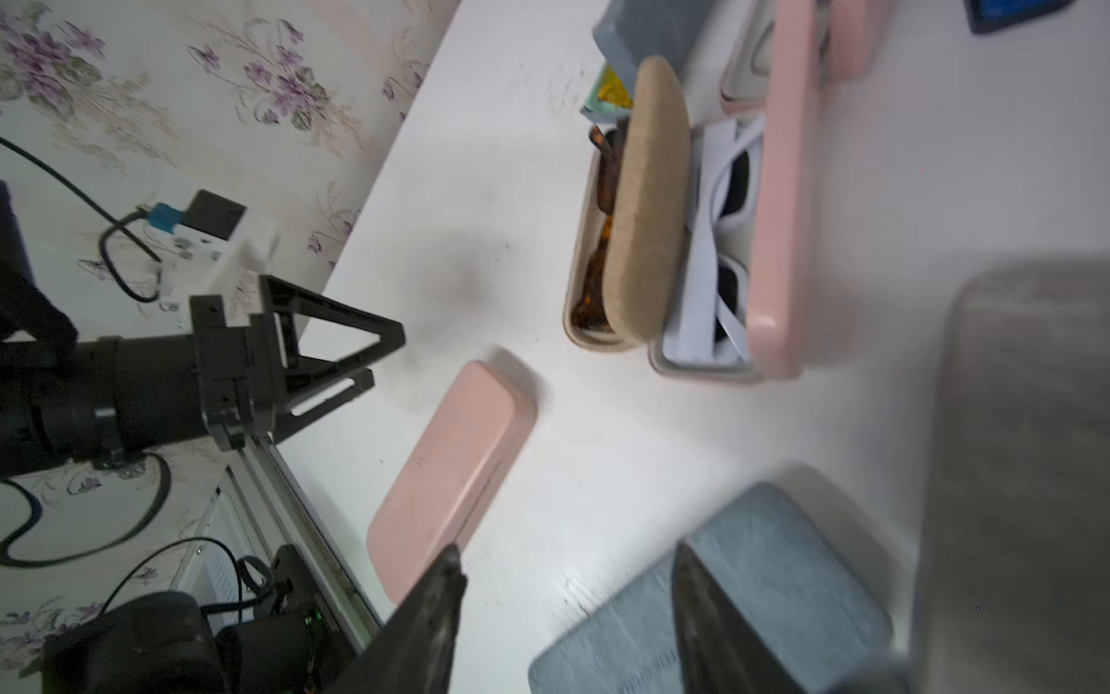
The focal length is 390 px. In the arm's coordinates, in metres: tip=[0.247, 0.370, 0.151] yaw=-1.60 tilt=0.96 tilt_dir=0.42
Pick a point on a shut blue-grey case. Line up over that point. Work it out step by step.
Shut blue-grey case: pixel (750, 589)
Spot straight below the gripper: (695, 535)
Gap right in the image: about 0.029 m
Gap up in the image: about -0.017 m
Image right, in the arm's axes = (cos(yaw), sin(yaw)) = (cos(-1.60), sin(-1.60)) = (-0.029, -1.000)
Image up, in the arm's axes = (-sin(yaw), cos(yaw)) = (1.000, -0.029)
Move = gap right * image right + gap up * image up = 0.029 * (-0.029, -1.000) + (-0.017) * (1.000, -0.029) = (-0.018, -0.029) m
Target = tip + move = (0.247, 0.370) + (-0.018, -0.029) = (0.229, 0.341) m
Length of the move = sqrt((-0.018)^2 + (-0.029)^2) = 0.034 m
Already lined up (within 0.02 m)? 0.034 >= 0.02, so no
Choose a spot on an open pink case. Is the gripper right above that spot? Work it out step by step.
Open pink case: pixel (781, 210)
Spot straight below the gripper: (695, 535)
Gap right in the image: about 0.065 m
Gap up in the image: about 0.117 m
Image right, in the arm's axes = (cos(yaw), sin(yaw)) = (cos(-1.60), sin(-1.60)) = (-0.029, -1.000)
Image up, in the arm's axes = (-sin(yaw), cos(yaw)) = (1.000, -0.029)
Move = gap right * image right + gap up * image up = 0.065 * (-0.029, -1.000) + 0.117 * (1.000, -0.029) = (0.115, -0.068) m
Target = tip + move = (0.247, 0.370) + (0.115, -0.068) = (0.362, 0.302) m
Length of the move = sqrt(0.115^2 + (-0.068)^2) = 0.134 m
Lined up (within 0.02 m)? 0.134 >= 0.02, so no
